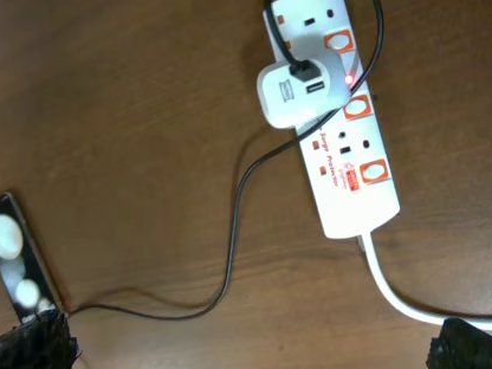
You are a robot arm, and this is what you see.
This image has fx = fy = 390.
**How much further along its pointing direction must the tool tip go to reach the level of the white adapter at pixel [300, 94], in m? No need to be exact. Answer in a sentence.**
The axial distance from the jaws to the white adapter at pixel [300, 94] is 0.22m.

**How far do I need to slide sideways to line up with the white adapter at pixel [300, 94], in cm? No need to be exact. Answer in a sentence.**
To line the gripper up with the white adapter at pixel [300, 94], it needs to move 3cm to the right.

